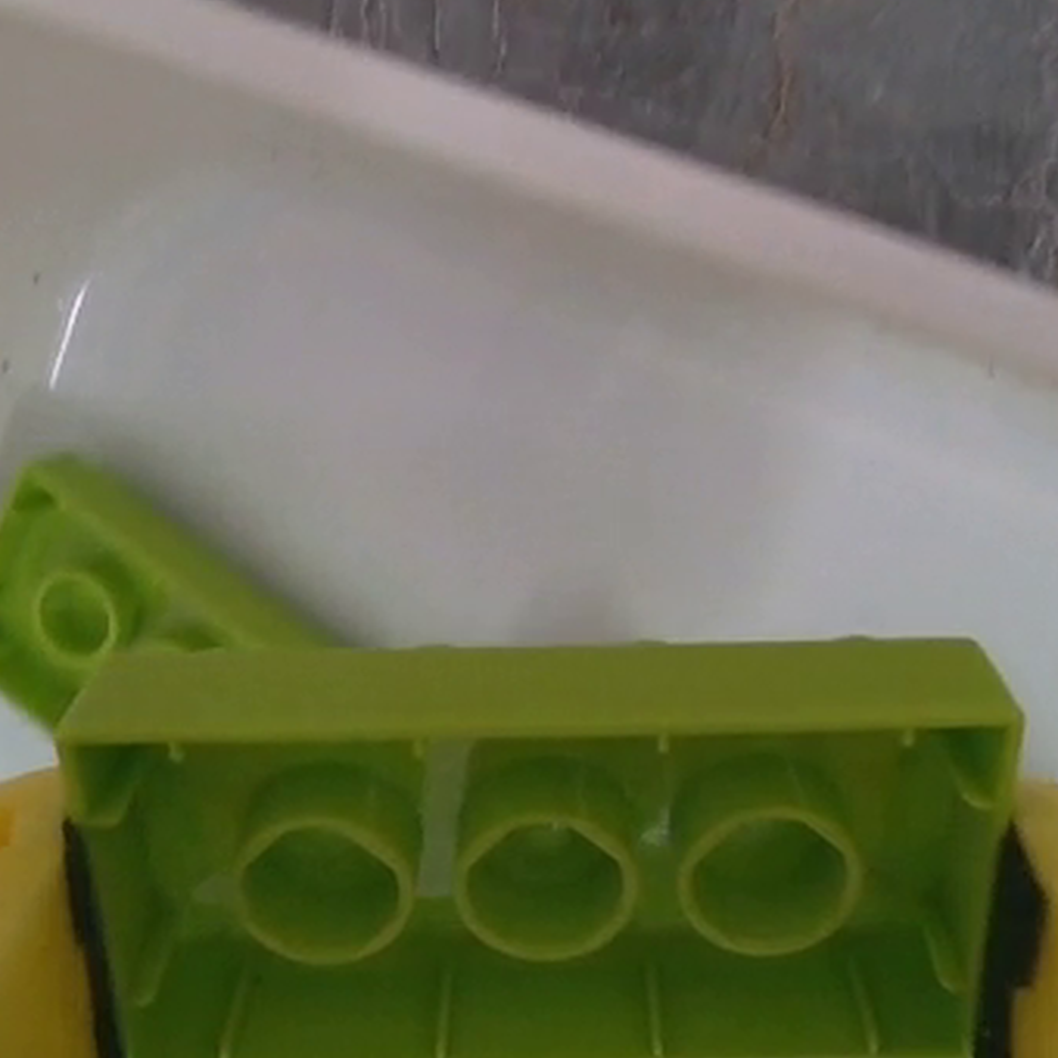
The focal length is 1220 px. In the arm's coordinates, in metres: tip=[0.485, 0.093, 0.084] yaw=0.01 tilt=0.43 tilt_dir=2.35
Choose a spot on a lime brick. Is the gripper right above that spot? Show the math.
Lime brick: at (536, 900)
Spot straight below the gripper: (568, 845)
Error right in the picture ≈ -0.001 m
Error up in the picture ≈ 0.000 m
Picture right, in the arm's axes = (cos(yaw), sin(yaw)) = (cos(0.01), sin(0.01)) = (1.000, 0.010)
Picture up, in the arm's axes = (-sin(yaw), cos(yaw)) = (-0.010, 1.000)
Move = error right × picture right + error up × picture up = -0.001 × (1.000, 0.010) + 0.000 × (-0.010, 1.000) = (-0.001, 0.000) m
Target = tip + move = (0.485, 0.093) + (-0.001, 0.000) = (0.484, 0.093) m
Length of the move = √((-0.001)² + 0.000²) = 0.001 m
Lined up (within 0.02 m)? 0.001 < 0.02, so yes
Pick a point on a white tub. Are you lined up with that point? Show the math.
White tub: at (801, 462)
Spot straight below the gripper: (568, 845)
Error right in the picture ≈ 0.009 m
Error up in the picture ≈ 0.019 m
Picture right, in the arm's axes = (cos(yaw), sin(yaw)) = (cos(0.01), sin(0.01)) = (1.000, 0.010)
Picture up, in the arm's axes = (-sin(yaw), cos(yaw)) = (-0.010, 1.000)
Move = error right × picture right + error up × picture up = 0.009 × (1.000, 0.010) + 0.019 × (-0.010, 1.000) = (0.009, 0.019) m
Target = tip + move = (0.485, 0.093) + (0.009, 0.019) = (0.494, 0.112) m
Length of the move = √(0.009² + 0.019²) = 0.021 m
Lined up (within 0.02 m)? 0.021 ≥ 0.02, so no
